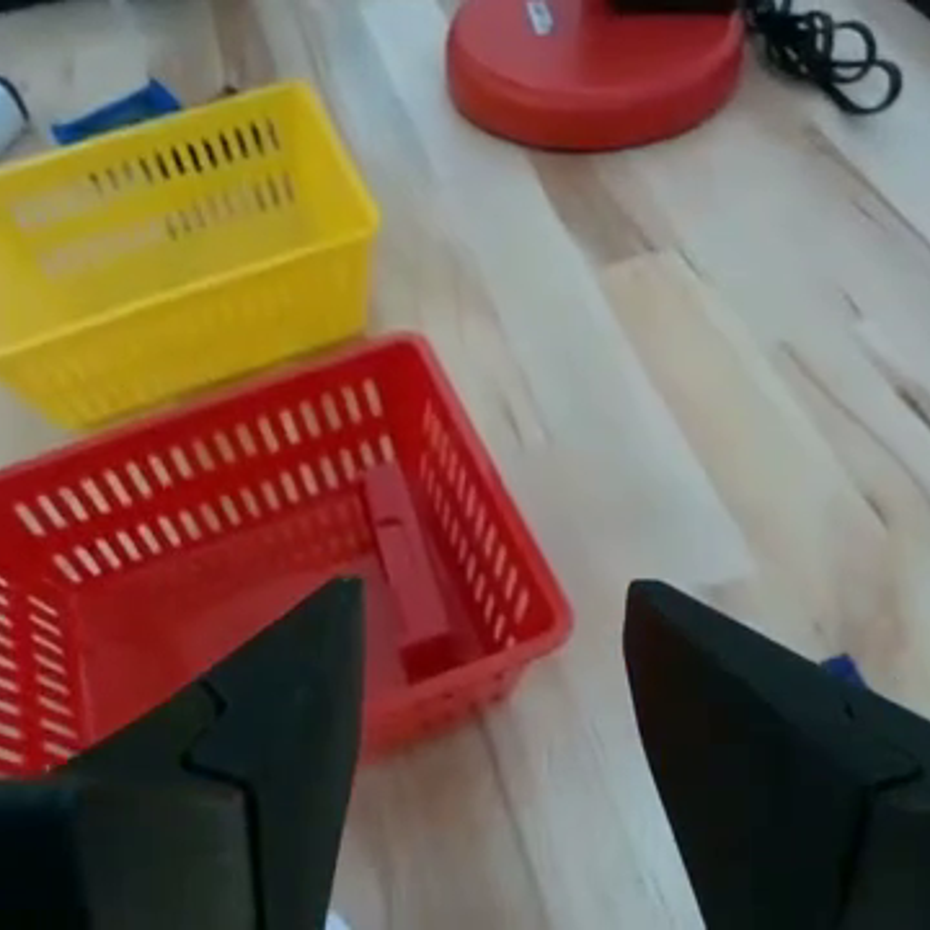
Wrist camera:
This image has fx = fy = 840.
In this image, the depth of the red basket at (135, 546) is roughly 27.7 cm.
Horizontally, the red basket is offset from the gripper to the left.
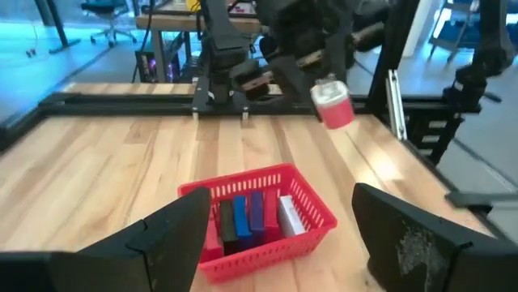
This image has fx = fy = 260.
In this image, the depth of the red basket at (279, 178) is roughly 35.6 cm.
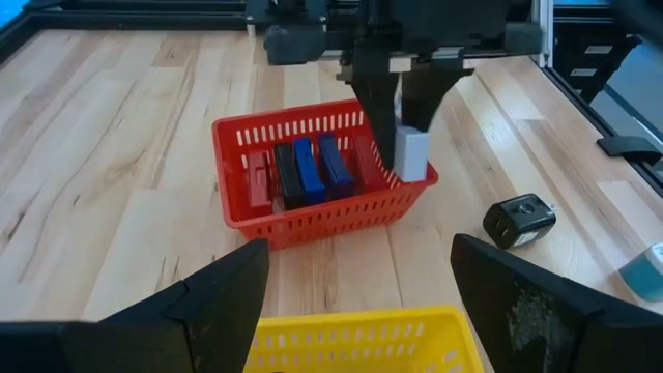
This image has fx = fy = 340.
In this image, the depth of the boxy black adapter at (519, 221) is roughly 25.3 cm.
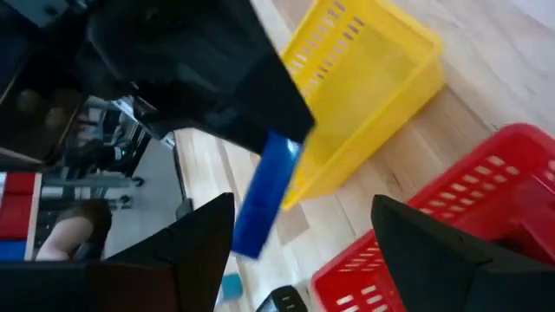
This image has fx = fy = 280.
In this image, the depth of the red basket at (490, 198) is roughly 16.5 cm.
